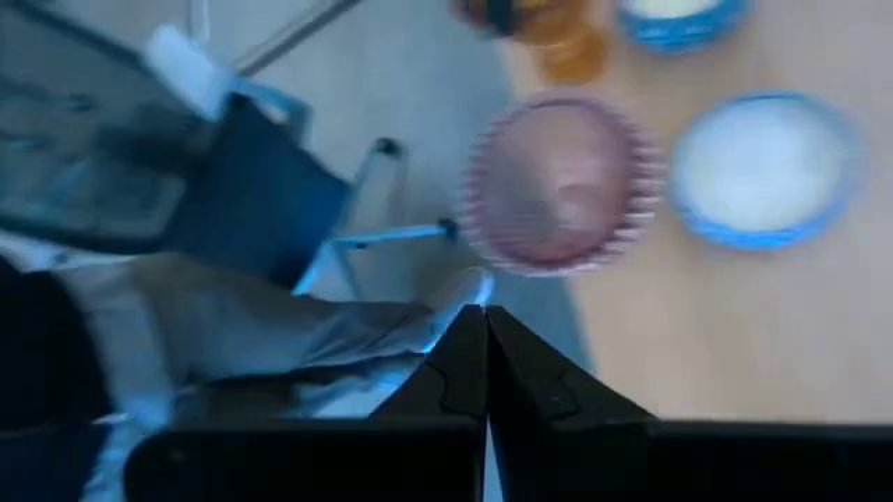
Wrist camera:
In this wrist-cam shot, is the pale patterned holder located at 563,181 right of the fingers?
(1) Yes (2) No
Answer: 1
Does the end effector have to travel left to line up with the blue-patterned holder located at 677,35?
(1) Yes (2) No
Answer: 2
Gripper-frame vertical error to the blue-patterned holder located at 677,35?
(1) 7.6 cm up (2) 7.6 cm down
Answer: 1
Work out whether, in its camera frame, the gripper shifts up or down to point straight at the pale patterned holder located at 563,181.
(1) up (2) down
Answer: 1
What's the along-axis gap between the gripper tips and the pale patterned holder located at 563,181?
(1) 7.2 cm (2) 21.8 cm (3) 4.1 cm (4) 12.5 cm
Answer: 1
Along the approach direction, how far must the gripper still advance to reach the blue-patterned holder located at 677,35?
(1) 22.9 cm (2) 13.3 cm
Answer: 2
